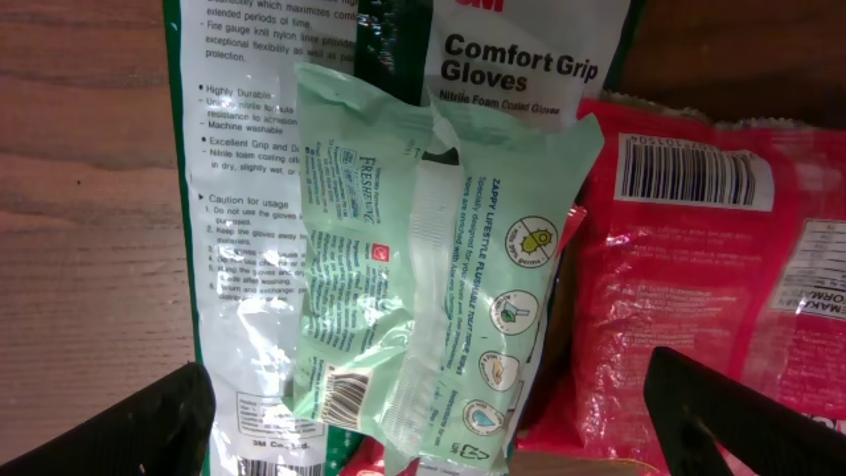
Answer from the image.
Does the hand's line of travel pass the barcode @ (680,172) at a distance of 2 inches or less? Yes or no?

no

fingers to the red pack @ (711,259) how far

approximately 3.9 inches

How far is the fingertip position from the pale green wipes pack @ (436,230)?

approximately 1.6 inches

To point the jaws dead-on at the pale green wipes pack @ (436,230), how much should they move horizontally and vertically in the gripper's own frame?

0.2 inches to the right and 1.0 inches up

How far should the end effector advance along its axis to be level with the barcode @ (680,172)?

approximately 2.1 inches

